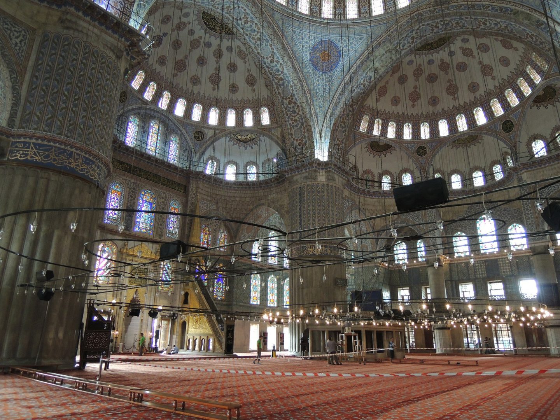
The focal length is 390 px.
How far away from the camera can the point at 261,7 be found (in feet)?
57.8

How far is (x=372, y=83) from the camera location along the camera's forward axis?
20.2 metres

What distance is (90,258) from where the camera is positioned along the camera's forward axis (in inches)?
415

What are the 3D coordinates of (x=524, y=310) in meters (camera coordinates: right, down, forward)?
(10.70, 4.42, 17.22)

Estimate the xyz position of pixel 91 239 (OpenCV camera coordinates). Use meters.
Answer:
(-4.87, 0.76, 10.15)

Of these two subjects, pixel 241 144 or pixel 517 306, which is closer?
pixel 517 306

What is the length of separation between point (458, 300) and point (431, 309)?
1580 millimetres

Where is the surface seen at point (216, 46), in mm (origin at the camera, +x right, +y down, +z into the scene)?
(-3348, -8631, 20719)

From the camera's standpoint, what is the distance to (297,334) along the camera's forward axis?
18141mm

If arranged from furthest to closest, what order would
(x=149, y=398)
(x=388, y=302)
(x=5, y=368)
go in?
(x=388, y=302), (x=5, y=368), (x=149, y=398)

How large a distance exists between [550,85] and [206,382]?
20.7m

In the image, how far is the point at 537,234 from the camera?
6168 mm

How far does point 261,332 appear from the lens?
25.3 meters

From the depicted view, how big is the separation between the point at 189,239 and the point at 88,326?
9.61 m

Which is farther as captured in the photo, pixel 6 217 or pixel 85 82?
pixel 85 82

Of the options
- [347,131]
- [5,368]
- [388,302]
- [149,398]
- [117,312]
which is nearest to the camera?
[149,398]

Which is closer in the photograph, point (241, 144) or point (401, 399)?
point (401, 399)

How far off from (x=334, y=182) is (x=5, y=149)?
13.4 metres

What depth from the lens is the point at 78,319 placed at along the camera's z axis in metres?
9.48

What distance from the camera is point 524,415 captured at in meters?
4.59

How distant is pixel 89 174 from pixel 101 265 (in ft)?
27.4

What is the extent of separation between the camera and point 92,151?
32.6ft

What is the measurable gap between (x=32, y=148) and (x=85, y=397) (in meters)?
6.18
